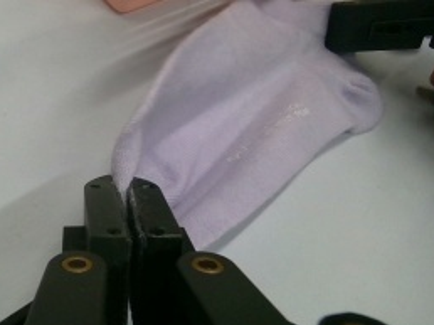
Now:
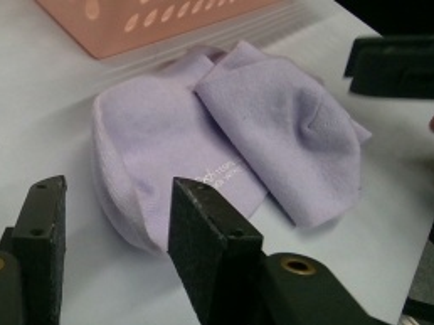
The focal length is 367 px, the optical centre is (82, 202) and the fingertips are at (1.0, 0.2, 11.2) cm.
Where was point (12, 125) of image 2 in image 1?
[23, 97]
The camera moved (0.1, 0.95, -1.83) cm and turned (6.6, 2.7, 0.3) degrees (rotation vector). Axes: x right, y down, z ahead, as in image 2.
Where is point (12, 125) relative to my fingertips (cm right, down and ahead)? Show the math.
Match in image 1: (23, 97)
Lens distortion: small
Corrected for the turn = (23, 97) rotated by (-6.6, -2.7, -0.3) degrees = (6, 141)
Disparity in y = 141 - 125 = 16 px
Pixels from centre = 141 - 202 = -61 px
Depth = (focal length · move down - pixels from centre · move ahead) / disparity = (367 · 0.95 - (-61) · (-1.83)) / 16 = (348.65 - 111.63) / 16 = 237.02 / 16 = 14.8 cm
Right of the camera = (x - centre x) · depth / focal length = (12 - 82) · 14.8 / 367 = -2.8 cm
Down from the camera = (y - centre y) · depth / focal length = (125 - 202) · 14.8 / 367 = -3.1 cm
From the fingertips = (right, down, depth) - fingertips = (-2.8, -3.1, 14.8) - (1.0, 0.2, 11.2) = (-3.8, -3.3, 3.6) cm
Would the fingertips close on that exact spot? no
